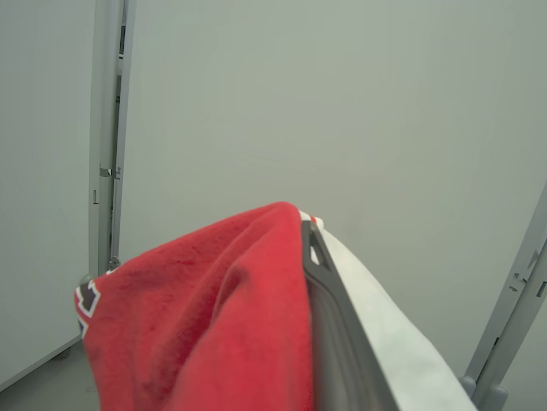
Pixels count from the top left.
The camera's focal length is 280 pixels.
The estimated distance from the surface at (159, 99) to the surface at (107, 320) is 68 cm.
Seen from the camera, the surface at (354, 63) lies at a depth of 55 cm.
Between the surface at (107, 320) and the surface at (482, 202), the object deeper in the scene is the surface at (482, 202).
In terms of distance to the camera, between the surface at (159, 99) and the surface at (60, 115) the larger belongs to the surface at (159, 99).
